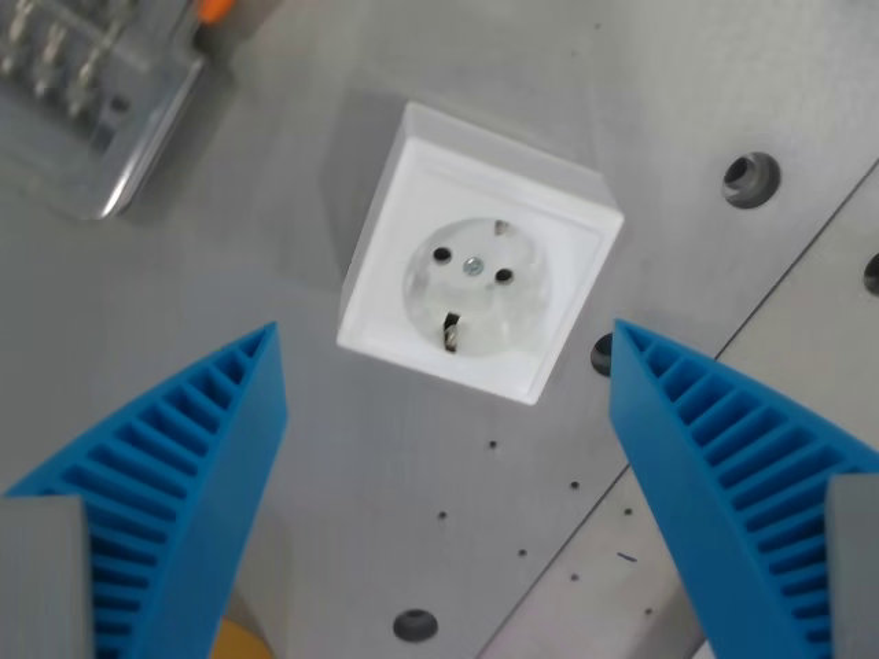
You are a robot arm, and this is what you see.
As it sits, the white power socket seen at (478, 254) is five centimetres tall.
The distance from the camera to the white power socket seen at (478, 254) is twenty-three centimetres.
